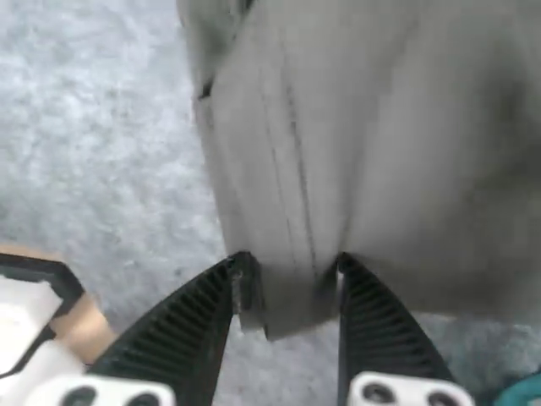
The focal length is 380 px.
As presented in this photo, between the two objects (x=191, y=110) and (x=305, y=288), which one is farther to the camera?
(x=305, y=288)

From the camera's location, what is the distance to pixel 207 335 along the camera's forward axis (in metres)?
0.09

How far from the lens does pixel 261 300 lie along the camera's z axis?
131 mm

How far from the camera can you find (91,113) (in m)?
0.11

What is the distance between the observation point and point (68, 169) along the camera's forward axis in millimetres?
116

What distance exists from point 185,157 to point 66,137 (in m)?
0.04

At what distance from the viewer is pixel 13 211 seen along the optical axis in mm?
122

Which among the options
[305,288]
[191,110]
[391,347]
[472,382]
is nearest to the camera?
[391,347]

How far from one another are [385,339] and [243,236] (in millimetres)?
53

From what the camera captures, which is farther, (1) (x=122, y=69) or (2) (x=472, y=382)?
(2) (x=472, y=382)

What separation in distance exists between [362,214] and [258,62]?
5.4 cm

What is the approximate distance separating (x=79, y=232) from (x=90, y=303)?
3.2 cm

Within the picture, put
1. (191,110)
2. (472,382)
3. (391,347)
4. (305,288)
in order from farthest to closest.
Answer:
(472,382)
(305,288)
(191,110)
(391,347)

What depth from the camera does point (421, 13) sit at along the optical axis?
0.322 feet

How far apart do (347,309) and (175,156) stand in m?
0.07

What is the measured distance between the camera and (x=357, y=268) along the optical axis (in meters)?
0.12

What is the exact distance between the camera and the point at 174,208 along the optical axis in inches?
4.76

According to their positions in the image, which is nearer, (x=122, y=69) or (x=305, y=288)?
(x=122, y=69)

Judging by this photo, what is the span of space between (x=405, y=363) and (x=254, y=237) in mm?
57

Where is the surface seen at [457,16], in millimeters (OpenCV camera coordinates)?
(46, -48, 98)

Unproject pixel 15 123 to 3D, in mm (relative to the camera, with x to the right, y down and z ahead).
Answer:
(-76, -23, 110)

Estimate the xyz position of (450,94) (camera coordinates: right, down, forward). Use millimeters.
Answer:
(47, -30, 105)

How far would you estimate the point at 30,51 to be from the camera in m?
0.10
